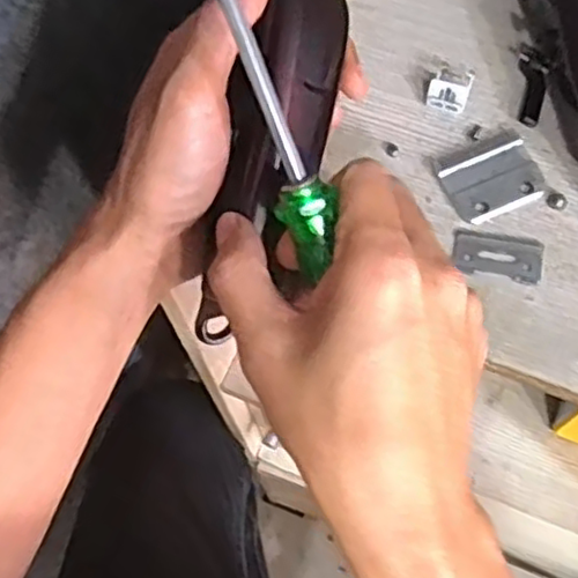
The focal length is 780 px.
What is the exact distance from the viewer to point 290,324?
0.282 metres

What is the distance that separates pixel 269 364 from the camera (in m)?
0.279

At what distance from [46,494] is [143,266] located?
0.120 meters

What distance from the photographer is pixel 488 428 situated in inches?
23.76

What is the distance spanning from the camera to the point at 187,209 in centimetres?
31.7

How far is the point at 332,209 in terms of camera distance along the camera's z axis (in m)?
0.286

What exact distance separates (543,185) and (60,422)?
25.0cm

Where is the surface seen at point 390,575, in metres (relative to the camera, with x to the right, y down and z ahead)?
(0.034, 0.097, 0.263)

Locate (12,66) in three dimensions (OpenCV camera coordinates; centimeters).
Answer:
(-16.8, -13.5, 47.7)

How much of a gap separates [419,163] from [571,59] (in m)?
0.085

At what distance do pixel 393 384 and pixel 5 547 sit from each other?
20.6cm

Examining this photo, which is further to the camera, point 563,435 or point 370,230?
point 563,435

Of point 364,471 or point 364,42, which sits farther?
point 364,42

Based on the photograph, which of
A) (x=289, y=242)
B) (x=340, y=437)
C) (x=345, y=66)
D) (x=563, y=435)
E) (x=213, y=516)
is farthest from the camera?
(x=213, y=516)

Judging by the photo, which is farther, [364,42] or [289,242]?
[364,42]

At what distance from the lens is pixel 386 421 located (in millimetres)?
263

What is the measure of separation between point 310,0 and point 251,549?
1.999 ft

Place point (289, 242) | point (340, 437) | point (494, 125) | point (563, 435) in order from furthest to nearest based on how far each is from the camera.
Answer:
point (563, 435)
point (494, 125)
point (289, 242)
point (340, 437)

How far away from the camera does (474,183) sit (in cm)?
37.1

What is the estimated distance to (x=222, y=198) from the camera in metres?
0.330

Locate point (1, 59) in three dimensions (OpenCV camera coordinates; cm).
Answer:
(-17.0, -13.6, 46.7)

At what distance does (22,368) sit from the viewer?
0.334 metres

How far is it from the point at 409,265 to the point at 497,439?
376mm
